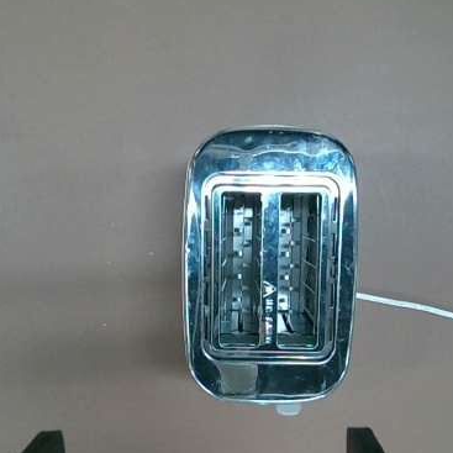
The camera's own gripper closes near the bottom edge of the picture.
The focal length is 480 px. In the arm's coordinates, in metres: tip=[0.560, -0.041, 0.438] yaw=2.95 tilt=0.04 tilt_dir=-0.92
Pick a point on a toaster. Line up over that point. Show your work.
Toaster: at (270, 280)
Spot straight below the gripper: (231, 299)
Error right in the image ≈ 0.036 m
Error up in the image ≈ 0.020 m
Image right, in the arm's axes = (cos(yaw), sin(yaw)) = (cos(2.95), sin(2.95)) = (-0.982, 0.190)
Image up, in the arm's axes = (-sin(yaw), cos(yaw)) = (-0.190, -0.982)
Move = error right × image right + error up × image up = 0.036 × (-0.982, 0.190) + 0.020 × (-0.190, -0.982) = (-0.039, -0.013) m
Target = tip + move = (0.560, -0.041) + (-0.039, -0.013) = (0.521, -0.054) m
Distance to move = √((-0.039)² + (-0.013)²) = 0.041 m
Already lined up (within 0.02 m)? 0.041 ≥ 0.02, so no
